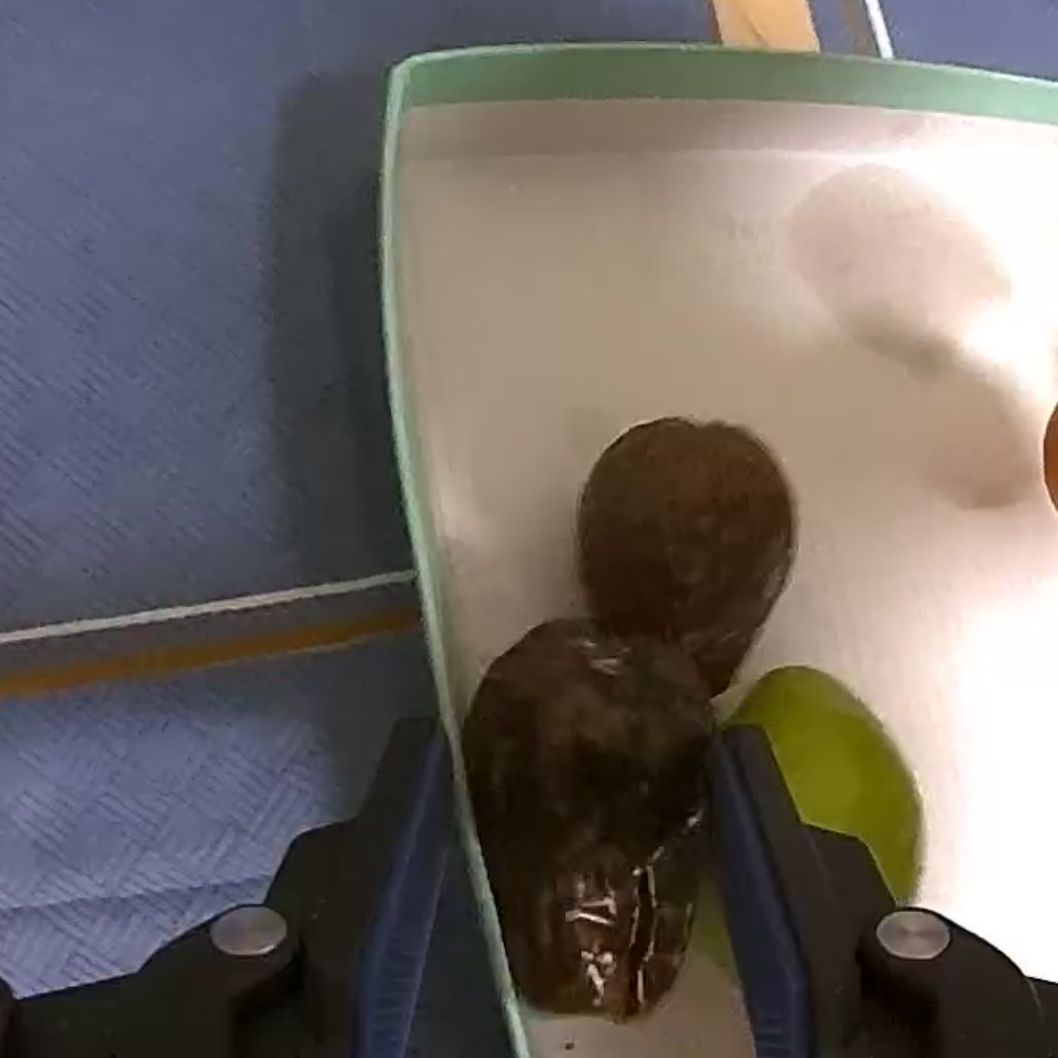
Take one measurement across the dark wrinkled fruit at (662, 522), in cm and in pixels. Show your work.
Physical size ≈ 3.4 cm
Edges: (588, 481), (782, 590)
Size in pixels = sqrt((782 - 588)^2 + (590 - 481)^2) = 223 px
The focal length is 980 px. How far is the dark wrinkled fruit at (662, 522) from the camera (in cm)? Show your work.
Distance from the camera = focal length * physical size / size in pixels = 980 * 3.4 / 223 = 14.9 cm
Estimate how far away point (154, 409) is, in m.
0.15
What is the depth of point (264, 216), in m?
0.17
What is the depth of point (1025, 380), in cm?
20.0
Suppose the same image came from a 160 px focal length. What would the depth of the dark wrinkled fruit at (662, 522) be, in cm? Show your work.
Distance from the camera = focal length * physical size / size in pixels = 160 * 3.4 / 223 = 2.4 cm
